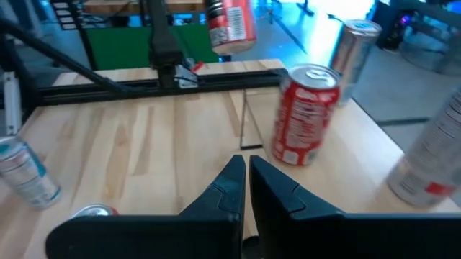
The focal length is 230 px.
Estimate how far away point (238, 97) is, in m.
0.700
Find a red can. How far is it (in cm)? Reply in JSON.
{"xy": [310, 86], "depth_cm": 23.8}
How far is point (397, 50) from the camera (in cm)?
302.2
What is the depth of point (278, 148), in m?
0.302
